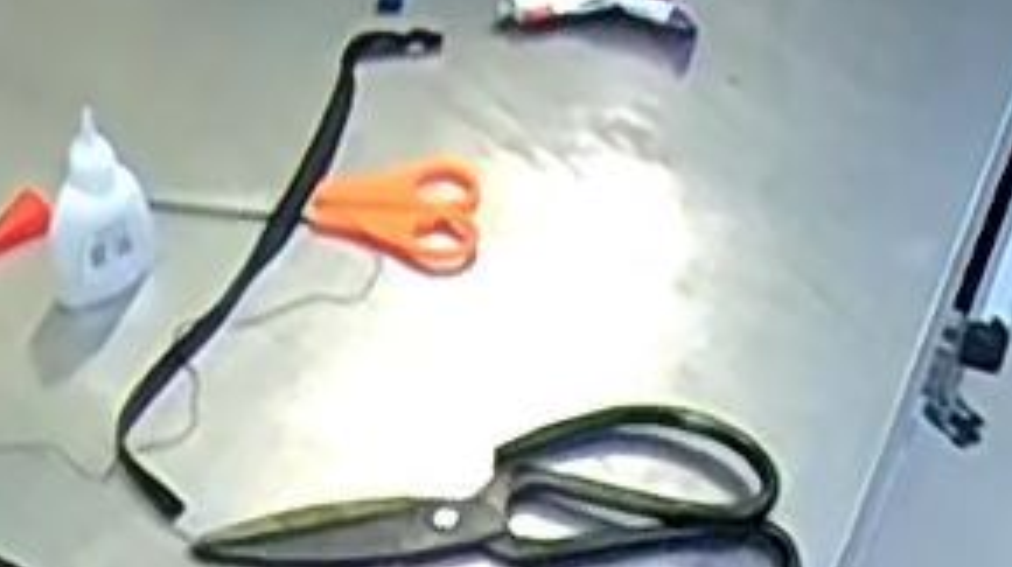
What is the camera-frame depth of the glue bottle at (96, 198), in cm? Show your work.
Edge pixels: (86, 109), (112, 304)
True size parallel to the image plane ≈ 7.0 cm
Apparent size = sqrt((112 - 86)^2 + (304 - 109)^2) = 197 px
Focal length ≈ 2010 px
Depth = focal length * true size / apparent size = 2010 * 7.0 / 197 = 71.4 cm
